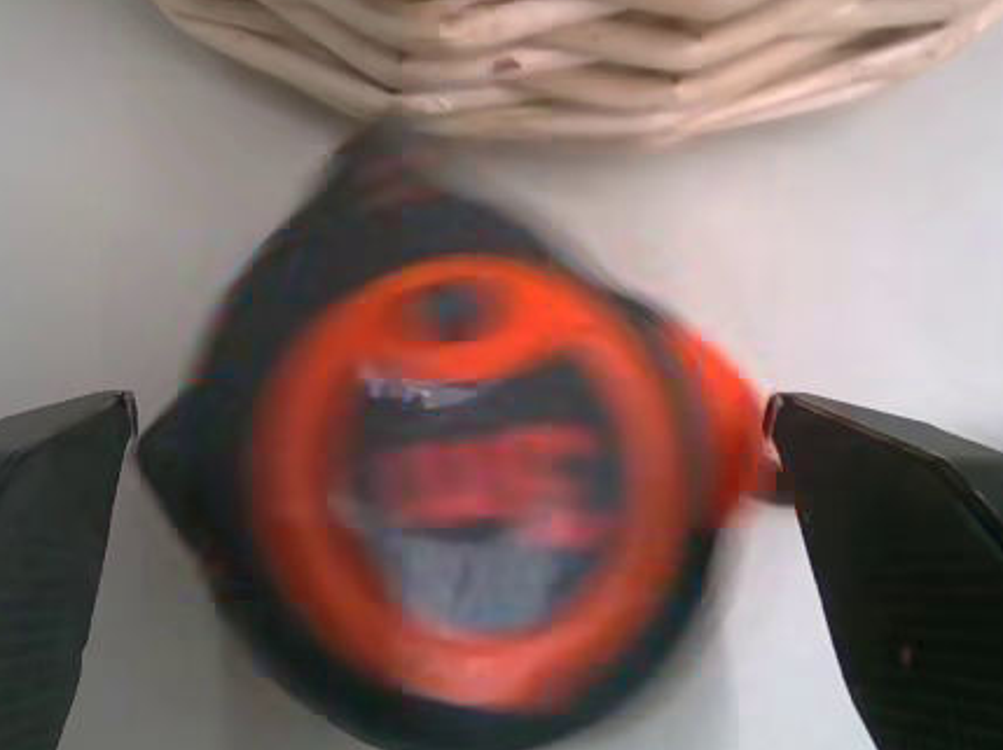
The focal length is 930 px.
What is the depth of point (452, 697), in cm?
7.5
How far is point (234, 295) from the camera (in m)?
0.097
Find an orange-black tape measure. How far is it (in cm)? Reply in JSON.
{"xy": [461, 484], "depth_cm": 7.7}
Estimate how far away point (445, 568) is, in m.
0.075
